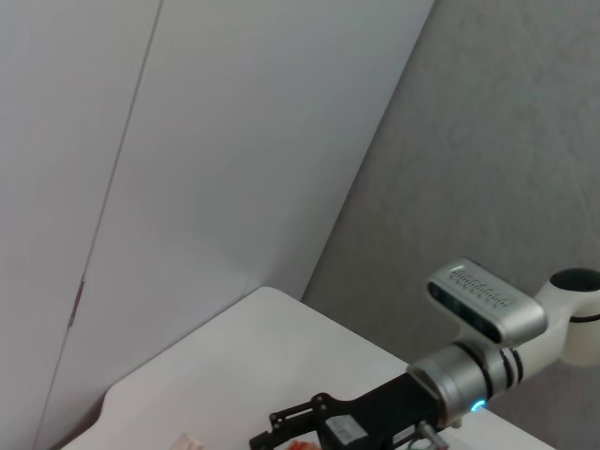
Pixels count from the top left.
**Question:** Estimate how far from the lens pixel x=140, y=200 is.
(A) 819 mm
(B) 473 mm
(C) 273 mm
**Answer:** B

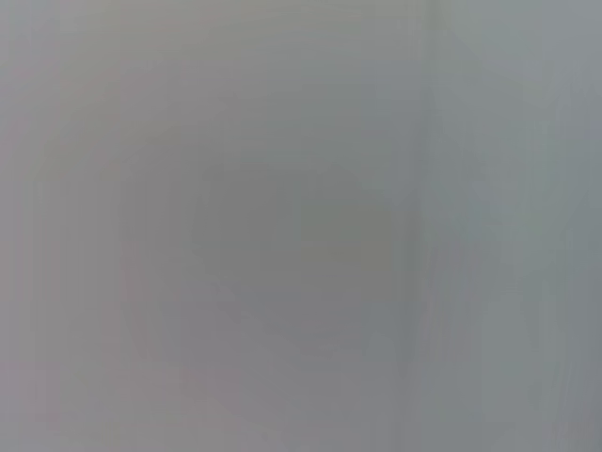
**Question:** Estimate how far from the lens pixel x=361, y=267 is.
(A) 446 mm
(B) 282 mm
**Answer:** A

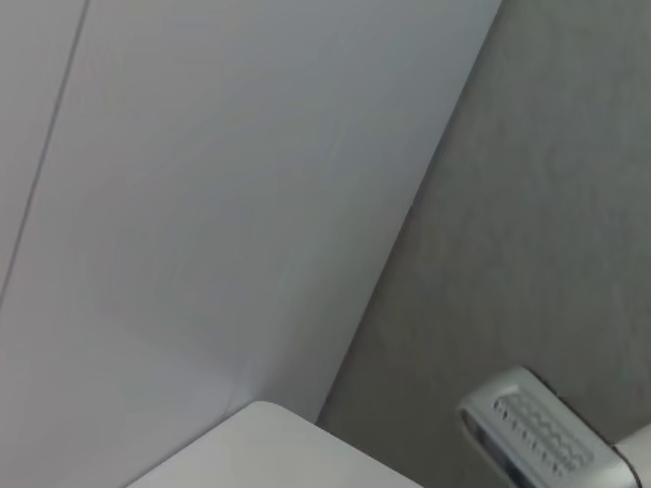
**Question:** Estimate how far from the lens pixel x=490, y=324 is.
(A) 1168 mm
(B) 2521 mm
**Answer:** A

